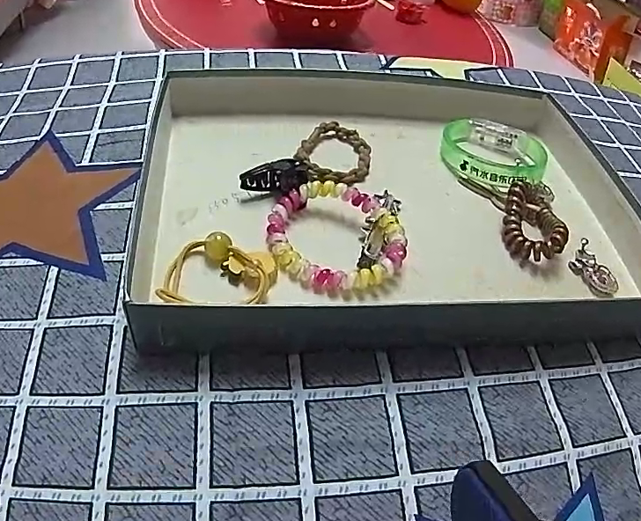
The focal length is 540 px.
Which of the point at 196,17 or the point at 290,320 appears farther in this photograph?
the point at 196,17

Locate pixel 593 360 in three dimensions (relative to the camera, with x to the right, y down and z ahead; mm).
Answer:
(142, 47, 252)

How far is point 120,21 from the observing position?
1.94 m

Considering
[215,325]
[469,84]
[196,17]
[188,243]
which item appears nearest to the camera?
[215,325]

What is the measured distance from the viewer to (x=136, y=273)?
22.1cm

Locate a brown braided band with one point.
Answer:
[340,150]

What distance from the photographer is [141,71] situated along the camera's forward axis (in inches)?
16.70

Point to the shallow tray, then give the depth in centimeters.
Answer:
(393, 321), 22.5 centimeters

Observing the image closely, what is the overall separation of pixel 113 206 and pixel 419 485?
21.9 cm

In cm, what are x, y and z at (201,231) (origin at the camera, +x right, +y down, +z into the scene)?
(-6.2, -1.5, 27.8)

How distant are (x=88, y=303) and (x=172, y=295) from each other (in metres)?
0.04

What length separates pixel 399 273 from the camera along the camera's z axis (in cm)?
27.2

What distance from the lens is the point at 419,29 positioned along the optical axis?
882 millimetres

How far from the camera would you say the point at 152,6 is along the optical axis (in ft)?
2.89

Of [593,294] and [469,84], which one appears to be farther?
[469,84]

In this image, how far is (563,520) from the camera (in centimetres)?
18.9

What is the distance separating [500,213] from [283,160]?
134mm

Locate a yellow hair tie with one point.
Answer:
(208,273)

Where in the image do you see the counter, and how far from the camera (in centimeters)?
[217, 409], 20.8 centimeters

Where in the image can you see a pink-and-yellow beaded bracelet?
[335, 242]

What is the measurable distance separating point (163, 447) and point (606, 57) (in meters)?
2.32

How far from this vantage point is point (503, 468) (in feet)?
0.67
